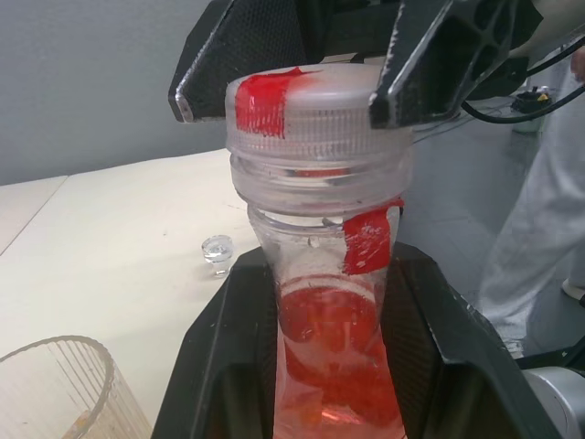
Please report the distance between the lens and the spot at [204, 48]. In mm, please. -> Approximately 71mm.
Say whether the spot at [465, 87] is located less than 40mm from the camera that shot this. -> no
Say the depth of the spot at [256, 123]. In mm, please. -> I'd estimate 61mm.
